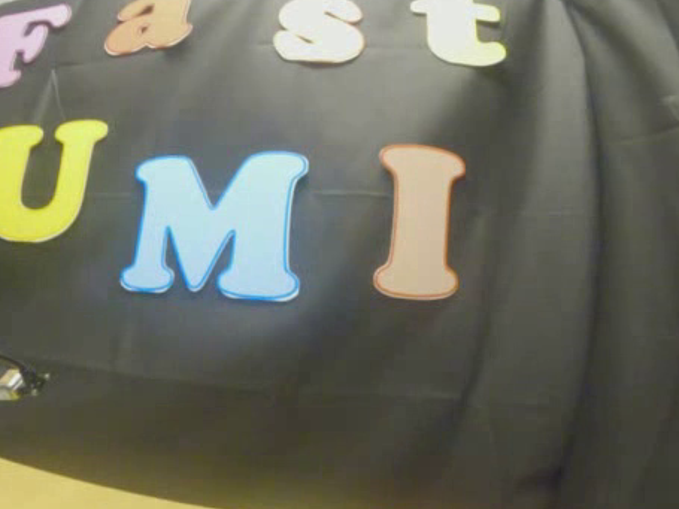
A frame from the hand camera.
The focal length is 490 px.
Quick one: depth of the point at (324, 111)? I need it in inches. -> About 33.7 inches from the camera.
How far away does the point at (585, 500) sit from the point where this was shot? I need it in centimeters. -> I'd say 62.3 centimeters.
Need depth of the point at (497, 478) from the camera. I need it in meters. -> 0.709 meters.
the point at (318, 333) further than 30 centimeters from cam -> yes
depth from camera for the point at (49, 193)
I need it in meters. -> The point at (49, 193) sits about 0.820 meters away.
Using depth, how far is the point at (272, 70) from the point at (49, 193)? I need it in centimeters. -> Estimated: 52.2 centimeters.
